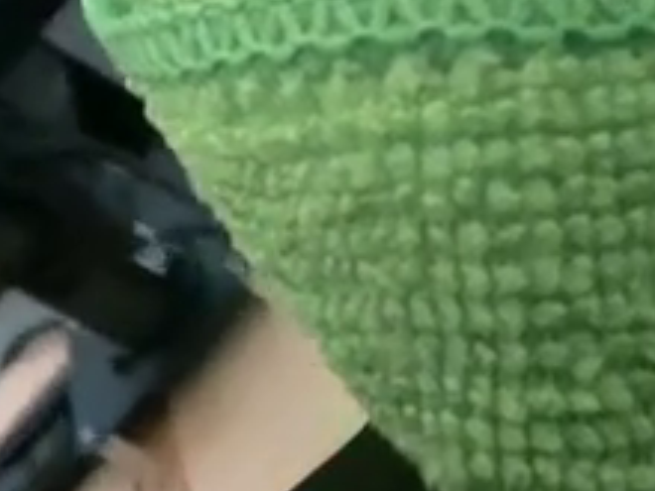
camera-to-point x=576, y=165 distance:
58 mm
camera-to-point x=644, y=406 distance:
61 mm
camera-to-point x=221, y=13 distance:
64 mm
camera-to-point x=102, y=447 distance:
502 mm
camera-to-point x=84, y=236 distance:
480 mm
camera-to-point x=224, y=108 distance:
66 mm
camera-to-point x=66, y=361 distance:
604 mm
